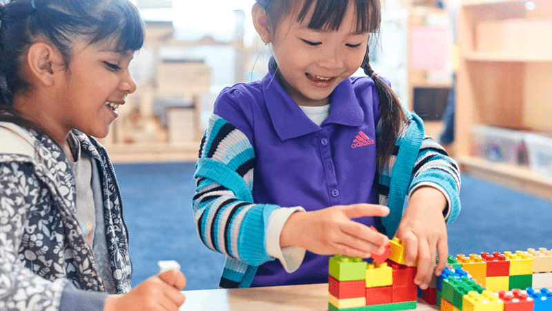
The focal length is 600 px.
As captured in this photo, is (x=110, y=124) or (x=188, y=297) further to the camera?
(x=110, y=124)

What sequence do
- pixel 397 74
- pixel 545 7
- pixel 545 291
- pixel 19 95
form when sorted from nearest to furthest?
pixel 545 291 < pixel 19 95 < pixel 545 7 < pixel 397 74

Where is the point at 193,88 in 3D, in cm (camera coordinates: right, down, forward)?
(-53, -43, 382)

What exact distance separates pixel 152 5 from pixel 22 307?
3511mm

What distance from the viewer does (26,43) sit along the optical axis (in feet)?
2.43

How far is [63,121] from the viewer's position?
783 millimetres

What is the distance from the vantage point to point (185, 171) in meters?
3.49

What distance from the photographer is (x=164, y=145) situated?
3822mm

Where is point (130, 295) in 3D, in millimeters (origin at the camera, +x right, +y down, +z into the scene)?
(-141, 135, 575)

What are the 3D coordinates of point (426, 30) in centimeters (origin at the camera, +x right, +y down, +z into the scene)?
(90, -75, 358)

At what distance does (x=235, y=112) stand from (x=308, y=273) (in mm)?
261

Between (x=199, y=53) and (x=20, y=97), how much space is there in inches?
161

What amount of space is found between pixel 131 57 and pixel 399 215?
0.46m

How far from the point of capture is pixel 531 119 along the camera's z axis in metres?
3.28

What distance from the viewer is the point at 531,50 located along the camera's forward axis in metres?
3.10

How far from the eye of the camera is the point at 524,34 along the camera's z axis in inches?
123

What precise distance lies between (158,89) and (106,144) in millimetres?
474

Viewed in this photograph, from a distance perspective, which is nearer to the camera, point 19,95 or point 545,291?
point 545,291

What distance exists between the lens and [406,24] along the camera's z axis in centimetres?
355

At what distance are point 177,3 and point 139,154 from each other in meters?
1.05

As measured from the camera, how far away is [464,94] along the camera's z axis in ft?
11.0

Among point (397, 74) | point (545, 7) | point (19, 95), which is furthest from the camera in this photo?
point (397, 74)
